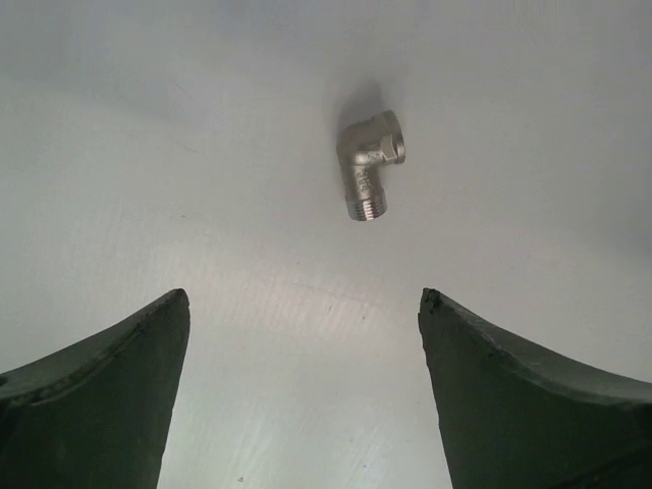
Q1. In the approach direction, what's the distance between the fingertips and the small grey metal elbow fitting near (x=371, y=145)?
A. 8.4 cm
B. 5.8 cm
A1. A

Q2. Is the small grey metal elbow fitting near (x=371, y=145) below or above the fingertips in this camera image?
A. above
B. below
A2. A

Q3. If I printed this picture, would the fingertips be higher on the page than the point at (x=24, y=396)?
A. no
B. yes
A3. B

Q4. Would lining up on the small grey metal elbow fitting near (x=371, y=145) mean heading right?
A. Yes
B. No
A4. A

